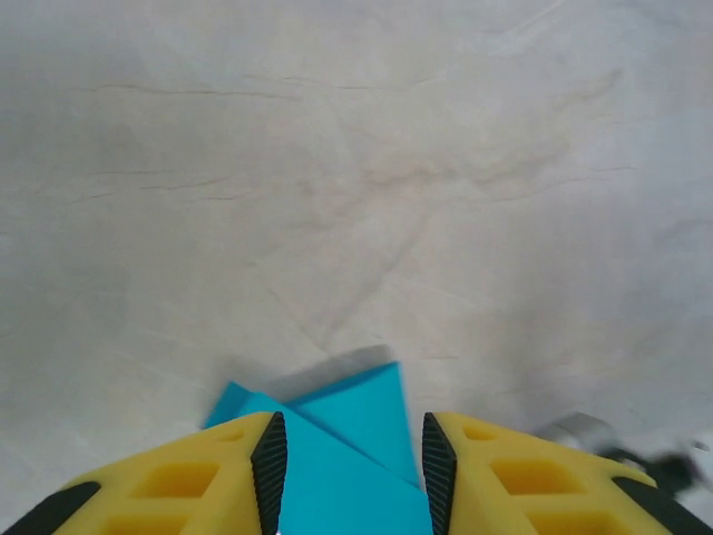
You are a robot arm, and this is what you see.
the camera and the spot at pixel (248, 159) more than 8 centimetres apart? Yes.
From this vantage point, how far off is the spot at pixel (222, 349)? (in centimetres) ~14.5 centimetres.
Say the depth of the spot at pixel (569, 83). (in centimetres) ~27.0 centimetres.
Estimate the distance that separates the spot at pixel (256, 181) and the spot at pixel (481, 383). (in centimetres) ~14.0 centimetres.
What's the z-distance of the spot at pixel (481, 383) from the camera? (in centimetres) ~20.9 centimetres.
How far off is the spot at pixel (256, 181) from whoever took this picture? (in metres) ~0.156 metres.
